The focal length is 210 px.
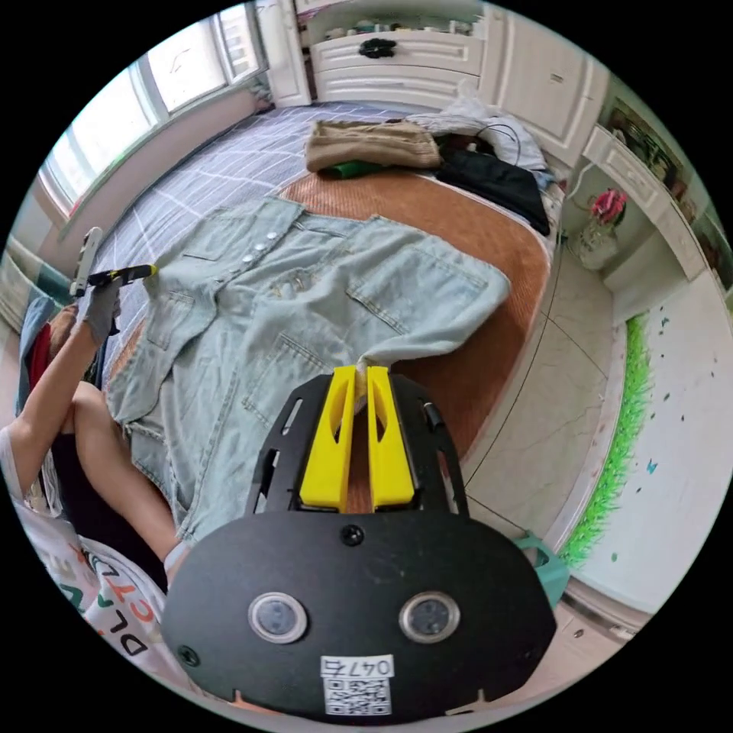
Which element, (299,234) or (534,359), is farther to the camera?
(534,359)

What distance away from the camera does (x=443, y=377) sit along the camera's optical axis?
0.236 meters

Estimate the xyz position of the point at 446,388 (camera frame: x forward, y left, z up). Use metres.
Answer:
(0.233, -0.088, -0.018)

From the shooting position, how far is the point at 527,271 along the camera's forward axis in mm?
275

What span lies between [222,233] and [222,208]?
125 mm

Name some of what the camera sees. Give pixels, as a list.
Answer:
- shorts (305, 305)

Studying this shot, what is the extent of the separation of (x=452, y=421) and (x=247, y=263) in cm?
37.2

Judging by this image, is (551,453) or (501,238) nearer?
(501,238)

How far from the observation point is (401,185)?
0.334m

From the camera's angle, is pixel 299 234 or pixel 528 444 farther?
pixel 528 444

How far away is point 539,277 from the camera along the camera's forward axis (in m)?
0.273

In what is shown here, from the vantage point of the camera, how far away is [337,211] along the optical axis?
12.53 inches

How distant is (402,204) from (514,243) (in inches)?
8.44

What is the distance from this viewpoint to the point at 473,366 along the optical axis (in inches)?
9.38

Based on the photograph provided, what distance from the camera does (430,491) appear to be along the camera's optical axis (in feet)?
0.197

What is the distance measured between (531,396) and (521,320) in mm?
554

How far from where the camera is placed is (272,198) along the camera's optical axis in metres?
0.339

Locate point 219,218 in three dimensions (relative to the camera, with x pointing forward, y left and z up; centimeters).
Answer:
(34.2, 34.2, 35.2)
